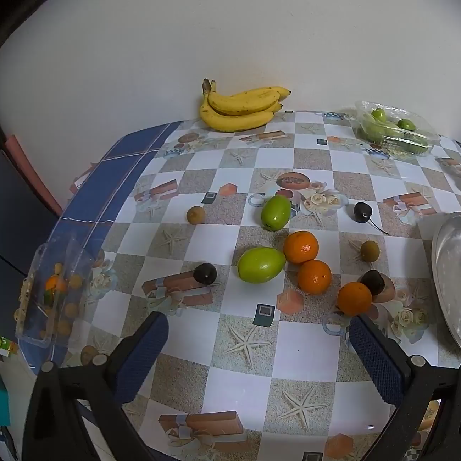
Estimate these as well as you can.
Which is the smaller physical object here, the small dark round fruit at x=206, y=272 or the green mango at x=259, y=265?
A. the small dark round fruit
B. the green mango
A.
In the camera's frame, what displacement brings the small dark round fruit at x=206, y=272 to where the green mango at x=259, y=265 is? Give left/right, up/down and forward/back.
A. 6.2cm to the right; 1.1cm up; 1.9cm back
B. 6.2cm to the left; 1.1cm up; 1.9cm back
A.
